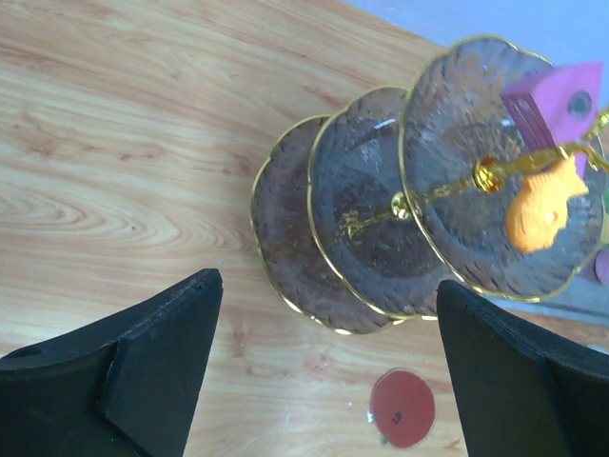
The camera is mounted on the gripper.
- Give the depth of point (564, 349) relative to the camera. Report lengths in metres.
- 0.079 m
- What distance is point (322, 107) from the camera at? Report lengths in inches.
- 18.8 in
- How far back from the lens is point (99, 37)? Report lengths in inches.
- 16.3 in
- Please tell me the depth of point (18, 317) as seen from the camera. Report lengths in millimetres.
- 363 mm
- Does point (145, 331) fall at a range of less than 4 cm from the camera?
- nope
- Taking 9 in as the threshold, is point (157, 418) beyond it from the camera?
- nope
